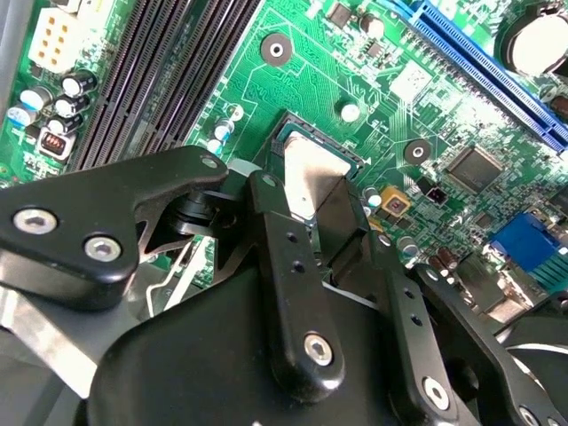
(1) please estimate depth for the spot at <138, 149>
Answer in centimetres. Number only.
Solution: 14.7
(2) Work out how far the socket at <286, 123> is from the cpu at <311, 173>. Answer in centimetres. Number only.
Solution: 2.4
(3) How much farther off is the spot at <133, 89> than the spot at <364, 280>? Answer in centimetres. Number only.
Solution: 2.5
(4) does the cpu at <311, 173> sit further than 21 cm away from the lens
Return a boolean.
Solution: false
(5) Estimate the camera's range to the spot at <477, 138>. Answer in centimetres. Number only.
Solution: 15.3
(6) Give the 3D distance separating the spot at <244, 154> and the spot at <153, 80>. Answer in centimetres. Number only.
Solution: 4.7
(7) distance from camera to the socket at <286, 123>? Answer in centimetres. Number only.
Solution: 14.5
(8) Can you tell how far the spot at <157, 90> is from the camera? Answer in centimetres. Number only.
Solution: 13.9
